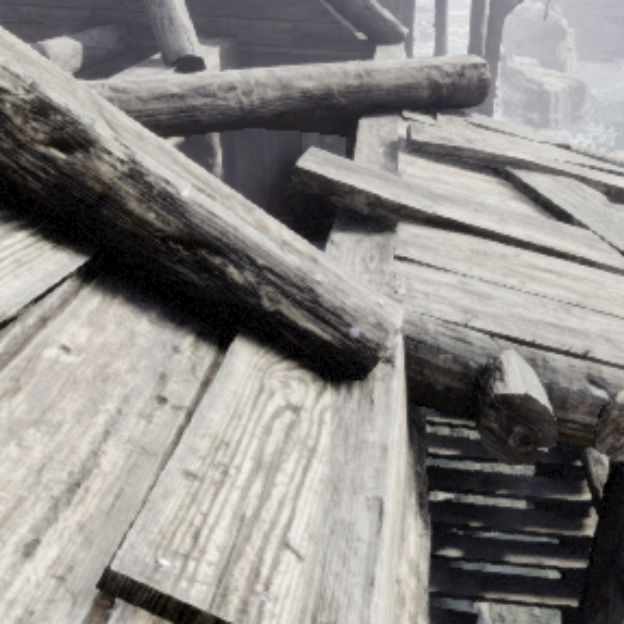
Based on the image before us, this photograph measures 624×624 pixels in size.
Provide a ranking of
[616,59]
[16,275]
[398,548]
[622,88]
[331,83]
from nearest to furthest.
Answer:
[16,275] → [398,548] → [331,83] → [622,88] → [616,59]

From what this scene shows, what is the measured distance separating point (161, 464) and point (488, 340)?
1580mm

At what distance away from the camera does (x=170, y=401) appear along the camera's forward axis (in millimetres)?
1868

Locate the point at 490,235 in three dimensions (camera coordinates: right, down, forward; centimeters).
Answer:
(94, -38, 367)

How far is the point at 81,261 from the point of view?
2081 mm

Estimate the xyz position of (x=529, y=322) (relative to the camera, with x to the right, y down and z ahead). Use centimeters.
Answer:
(93, 6, 295)

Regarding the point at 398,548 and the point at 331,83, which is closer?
the point at 398,548

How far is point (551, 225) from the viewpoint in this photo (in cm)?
398

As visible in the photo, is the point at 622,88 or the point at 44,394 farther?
the point at 622,88

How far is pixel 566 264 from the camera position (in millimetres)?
3580

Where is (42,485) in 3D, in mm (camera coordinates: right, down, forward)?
(-555, 367, 1439)

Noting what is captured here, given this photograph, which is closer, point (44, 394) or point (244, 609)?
point (244, 609)

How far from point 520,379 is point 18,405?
175 cm

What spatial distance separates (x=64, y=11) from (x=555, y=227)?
31.3ft

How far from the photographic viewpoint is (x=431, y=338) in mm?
2760

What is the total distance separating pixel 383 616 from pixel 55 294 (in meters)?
1.24

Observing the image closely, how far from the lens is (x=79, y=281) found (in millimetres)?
2103

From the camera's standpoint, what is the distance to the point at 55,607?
4.07 ft

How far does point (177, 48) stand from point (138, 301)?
6548 mm

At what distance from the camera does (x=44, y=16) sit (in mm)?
11161

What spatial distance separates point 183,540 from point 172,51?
7.47m

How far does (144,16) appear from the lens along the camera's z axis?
431 inches

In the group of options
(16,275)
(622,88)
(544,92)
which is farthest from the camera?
(622,88)
